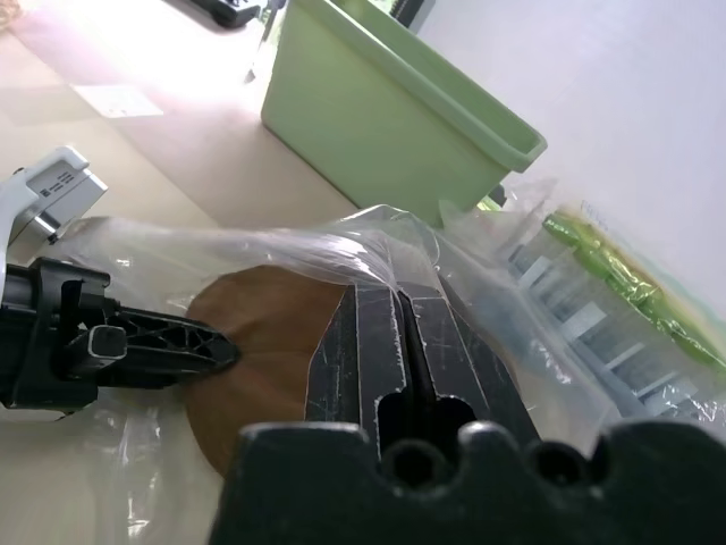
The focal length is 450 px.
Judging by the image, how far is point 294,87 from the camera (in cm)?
41.3

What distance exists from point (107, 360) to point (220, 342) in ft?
0.176

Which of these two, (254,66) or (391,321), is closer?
(391,321)

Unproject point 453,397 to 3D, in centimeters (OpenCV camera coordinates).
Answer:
(1.3, 1.8, 6.3)

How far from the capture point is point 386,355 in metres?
0.068

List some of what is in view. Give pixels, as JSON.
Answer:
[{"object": "clear plastic bag", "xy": [205, 243]}]

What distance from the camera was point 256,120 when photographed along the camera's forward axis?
0.447 m

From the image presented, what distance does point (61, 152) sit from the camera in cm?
20.1

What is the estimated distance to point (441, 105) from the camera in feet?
1.148

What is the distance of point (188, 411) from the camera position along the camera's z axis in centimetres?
19.4

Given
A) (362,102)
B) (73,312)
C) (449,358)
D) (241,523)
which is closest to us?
(241,523)

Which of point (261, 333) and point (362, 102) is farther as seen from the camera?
point (362, 102)

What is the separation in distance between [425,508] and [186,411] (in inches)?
6.66

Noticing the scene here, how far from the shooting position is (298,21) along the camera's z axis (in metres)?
0.371

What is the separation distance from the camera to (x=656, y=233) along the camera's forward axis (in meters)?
0.548

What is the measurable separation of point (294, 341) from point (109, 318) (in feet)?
0.254

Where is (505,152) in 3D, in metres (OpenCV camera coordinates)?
(0.113, -0.091, 0.345)

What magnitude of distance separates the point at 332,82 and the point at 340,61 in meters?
0.020
